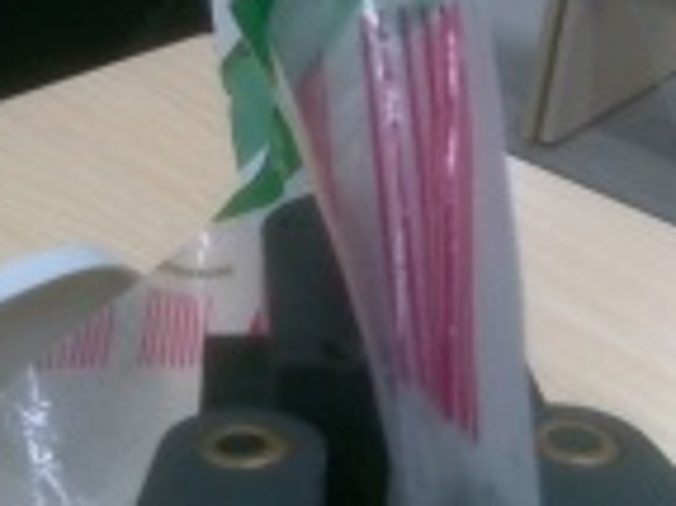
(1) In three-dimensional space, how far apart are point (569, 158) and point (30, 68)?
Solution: ~127.7cm
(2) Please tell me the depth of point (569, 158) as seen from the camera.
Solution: 205.3cm.
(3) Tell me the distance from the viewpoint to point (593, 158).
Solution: About 206.4cm.
